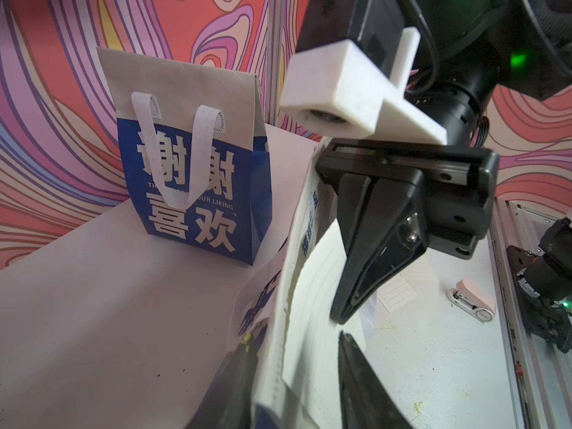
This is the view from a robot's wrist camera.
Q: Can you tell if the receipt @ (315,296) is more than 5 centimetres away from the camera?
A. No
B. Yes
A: B
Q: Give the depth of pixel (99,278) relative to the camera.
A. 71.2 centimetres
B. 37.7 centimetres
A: B
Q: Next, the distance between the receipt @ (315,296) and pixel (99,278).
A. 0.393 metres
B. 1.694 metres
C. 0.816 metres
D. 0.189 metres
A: A
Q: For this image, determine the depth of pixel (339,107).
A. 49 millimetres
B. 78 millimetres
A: B
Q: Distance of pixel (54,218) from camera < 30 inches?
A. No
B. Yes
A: B
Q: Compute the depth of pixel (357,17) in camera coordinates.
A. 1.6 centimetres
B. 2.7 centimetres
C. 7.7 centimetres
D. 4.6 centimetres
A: C
